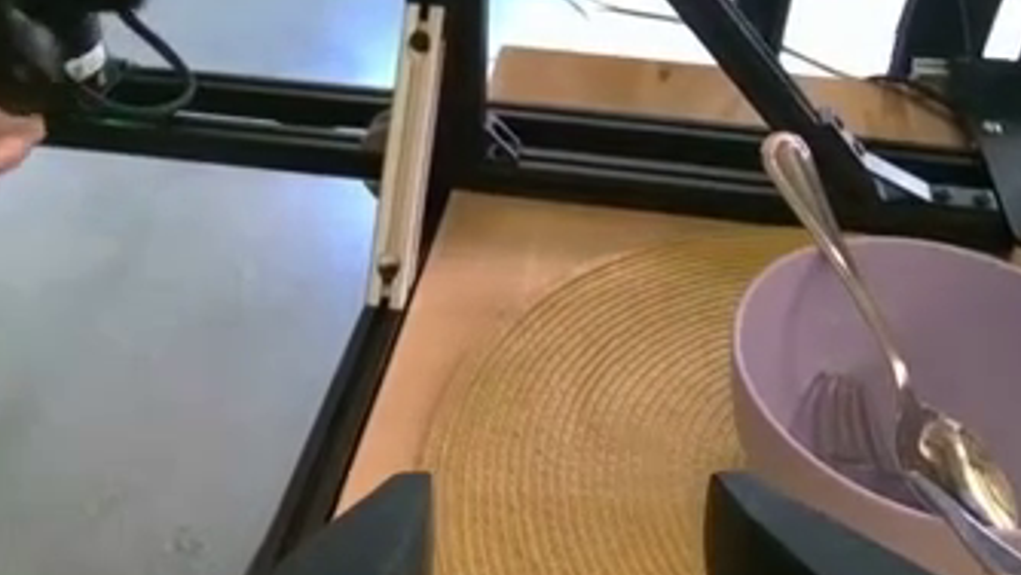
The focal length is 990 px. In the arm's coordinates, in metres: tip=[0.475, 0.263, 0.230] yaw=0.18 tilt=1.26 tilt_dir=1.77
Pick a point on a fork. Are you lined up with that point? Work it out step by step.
Fork: at (839, 426)
Going straight down, the gripper lands: below the picture
Error right in the picture ~ 0.127 m
Error up in the picture ~ 0.229 m
Picture right, in the arm's axes = (cos(yaw), sin(yaw)) = (cos(0.18), sin(0.18)) = (0.984, 0.179)
Picture up, in the arm's axes = (-sin(yaw), cos(yaw)) = (-0.179, 0.984)
Move = error right * picture right + error up * picture up = 0.127 * (0.984, 0.179) + 0.229 * (-0.179, 0.984) = (0.084, 0.248) m
New position = tip + move = (0.475, 0.263) + (0.084, 0.248) = (0.559, 0.511) m
Distance to move = sqrt(0.084**2 + 0.248**2) = 0.262 m
Lined up (within 0.02 m)? 0.262 >= 0.02, so no
